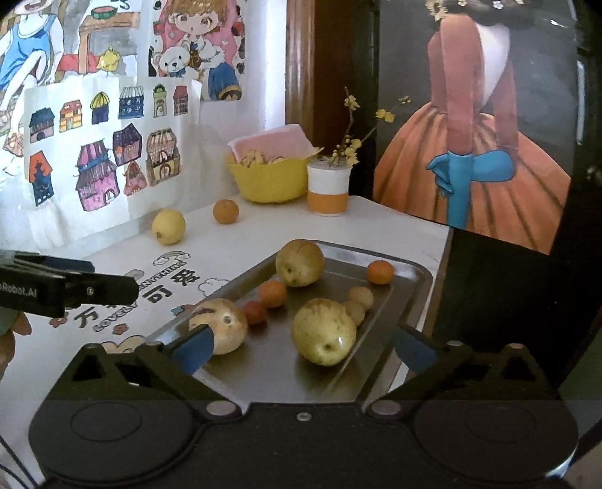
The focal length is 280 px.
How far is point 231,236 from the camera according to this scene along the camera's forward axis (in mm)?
455

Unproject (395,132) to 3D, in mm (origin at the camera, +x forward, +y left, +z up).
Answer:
(713, -260, 360)

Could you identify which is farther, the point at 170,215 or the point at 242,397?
the point at 170,215

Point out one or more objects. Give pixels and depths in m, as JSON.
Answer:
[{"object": "metal tray", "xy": [410, 301], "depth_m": 0.287}, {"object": "yellow pear", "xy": [324, 332], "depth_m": 0.196}, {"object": "lemon", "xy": [168, 227], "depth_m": 0.397}]

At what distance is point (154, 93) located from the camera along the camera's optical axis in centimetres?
38.7

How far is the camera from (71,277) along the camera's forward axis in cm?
11.2

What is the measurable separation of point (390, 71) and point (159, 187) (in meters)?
0.665

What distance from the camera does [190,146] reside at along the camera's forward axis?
1.655 ft

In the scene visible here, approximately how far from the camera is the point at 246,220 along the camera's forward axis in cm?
51.3

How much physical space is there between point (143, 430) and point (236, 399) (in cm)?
17.0

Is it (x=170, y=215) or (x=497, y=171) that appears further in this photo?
(x=497, y=171)

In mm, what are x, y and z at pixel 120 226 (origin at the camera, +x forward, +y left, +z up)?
(420, 325, 59)

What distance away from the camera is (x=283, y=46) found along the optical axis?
550 millimetres

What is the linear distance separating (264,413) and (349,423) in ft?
0.060

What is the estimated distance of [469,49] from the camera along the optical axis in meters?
0.484

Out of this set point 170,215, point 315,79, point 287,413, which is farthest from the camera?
point 315,79

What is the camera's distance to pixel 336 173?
19.14 inches

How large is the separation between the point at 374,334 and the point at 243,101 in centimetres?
59.9
